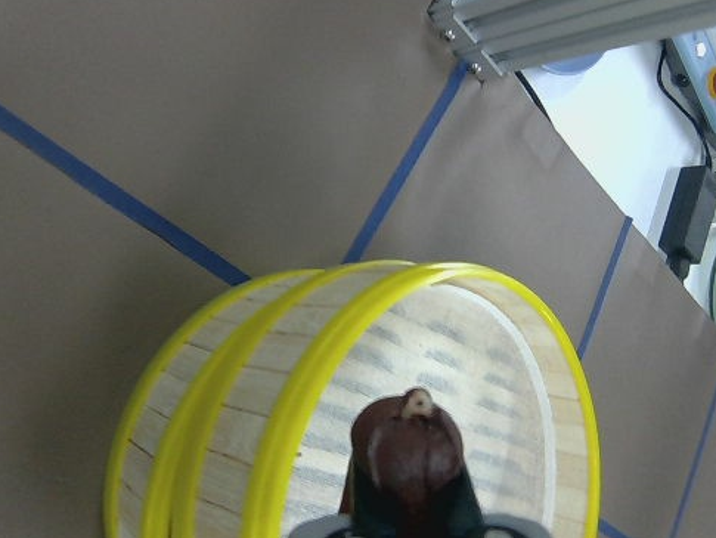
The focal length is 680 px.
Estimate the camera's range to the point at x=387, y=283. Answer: ~0.285 metres
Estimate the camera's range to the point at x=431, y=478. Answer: ~0.143 metres
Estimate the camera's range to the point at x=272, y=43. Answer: ~0.373 metres
